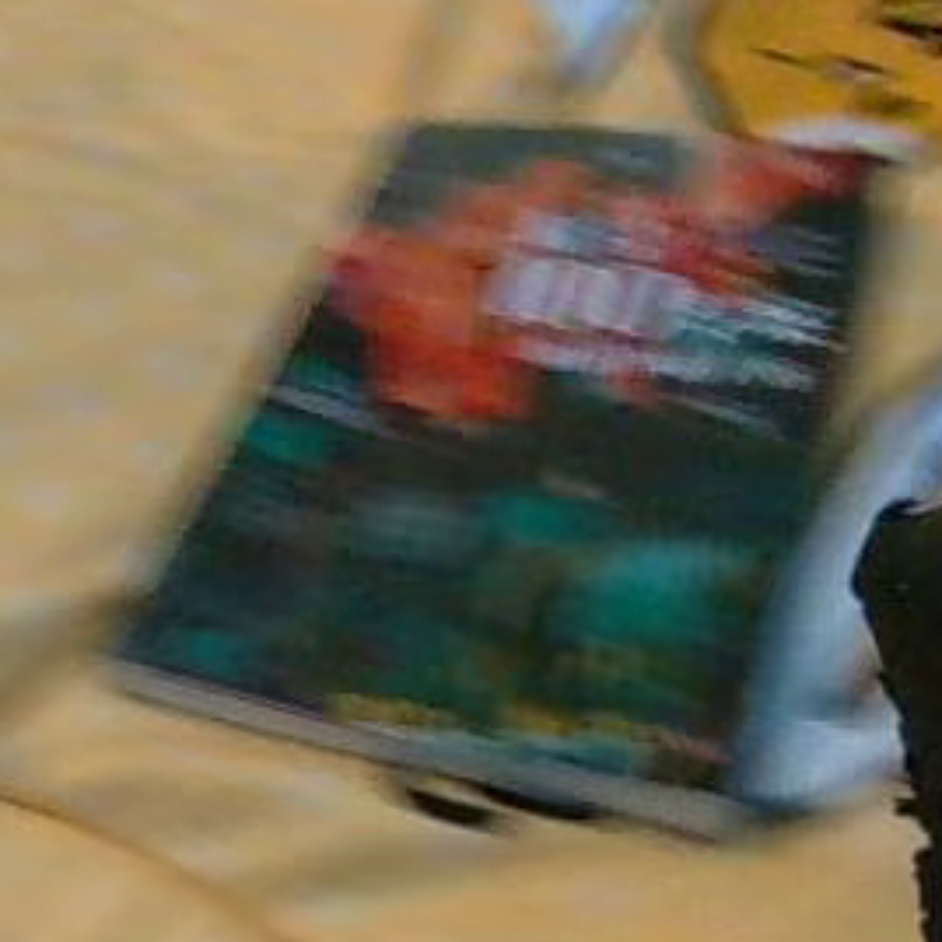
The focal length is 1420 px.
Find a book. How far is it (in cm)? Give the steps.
Pixel: (541, 463)
Edge pixels: (266, 383), (813, 507)
Size in the image = √((813 − 266)² + (507 − 383)²) = 561 px
Physical size ≈ 13.4 cm
Distance from the camera = focal length × physical size ÷ size in the image = 1420 × 13.4 ÷ 561 = 33.9 cm
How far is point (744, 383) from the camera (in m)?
0.328
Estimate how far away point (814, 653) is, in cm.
27.5
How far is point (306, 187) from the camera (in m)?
0.412
